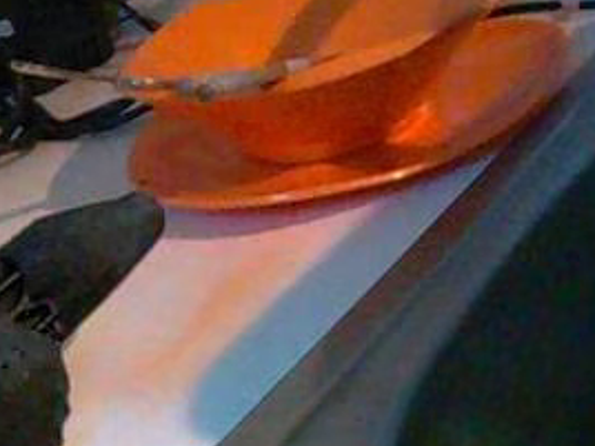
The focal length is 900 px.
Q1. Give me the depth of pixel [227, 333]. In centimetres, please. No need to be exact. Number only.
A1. 31

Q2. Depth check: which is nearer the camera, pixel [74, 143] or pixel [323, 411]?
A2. pixel [323, 411]

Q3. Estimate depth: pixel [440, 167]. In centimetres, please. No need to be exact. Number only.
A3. 38

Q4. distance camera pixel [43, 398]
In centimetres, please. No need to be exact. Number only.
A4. 9

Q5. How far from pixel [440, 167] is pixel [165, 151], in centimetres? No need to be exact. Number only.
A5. 15

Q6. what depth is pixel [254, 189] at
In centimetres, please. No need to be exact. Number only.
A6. 39

